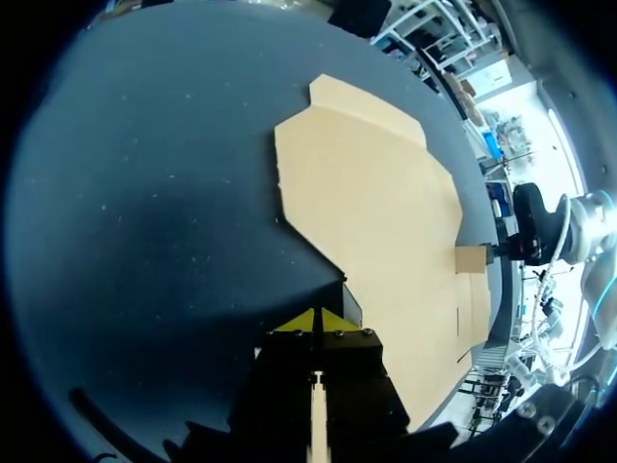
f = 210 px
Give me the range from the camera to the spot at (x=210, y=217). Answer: About 100 millimetres from the camera.
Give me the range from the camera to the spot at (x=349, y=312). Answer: About 126 millimetres from the camera.
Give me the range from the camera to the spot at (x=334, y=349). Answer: About 64 millimetres from the camera.
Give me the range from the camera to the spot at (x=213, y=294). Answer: About 93 millimetres from the camera.
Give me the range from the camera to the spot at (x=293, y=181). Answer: About 128 millimetres from the camera.
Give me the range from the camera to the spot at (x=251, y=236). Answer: About 110 millimetres from the camera.
